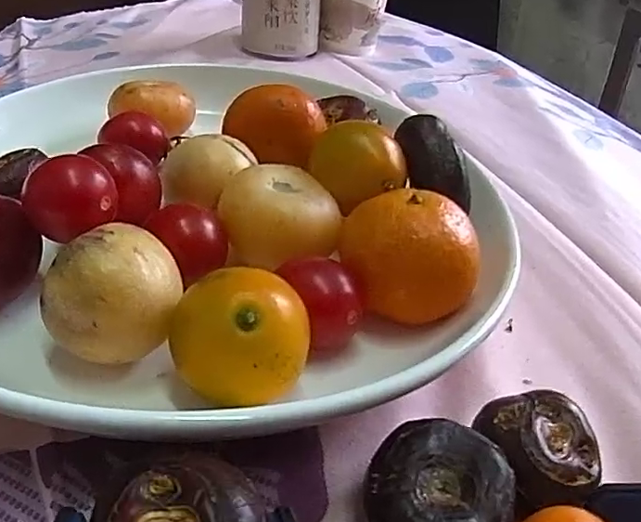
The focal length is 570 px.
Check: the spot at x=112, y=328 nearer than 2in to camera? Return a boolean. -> false
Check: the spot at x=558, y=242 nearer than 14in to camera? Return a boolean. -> true
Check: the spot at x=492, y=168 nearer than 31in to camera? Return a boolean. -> true
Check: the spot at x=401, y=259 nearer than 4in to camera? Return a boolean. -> false
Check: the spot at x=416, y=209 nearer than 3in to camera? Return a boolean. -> false
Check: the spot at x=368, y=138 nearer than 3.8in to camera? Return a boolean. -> false
